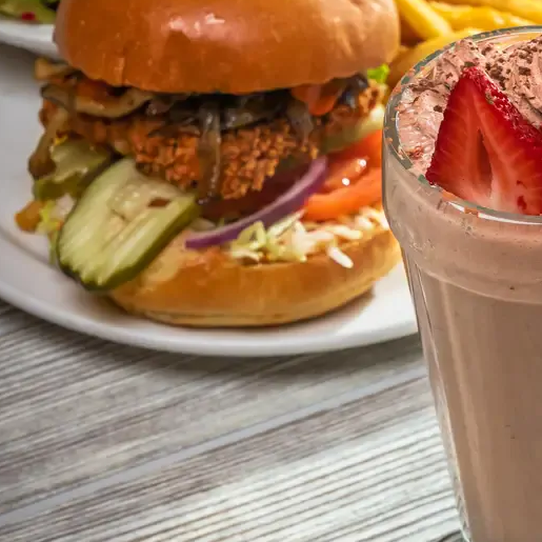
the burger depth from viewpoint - 54.4 centimeters.
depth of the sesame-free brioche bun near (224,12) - 52.5 centimeters.
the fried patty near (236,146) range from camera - 54.2 centimeters.
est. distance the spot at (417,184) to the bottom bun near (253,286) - 16.9 centimeters.
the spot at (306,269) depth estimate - 53.0 centimeters.
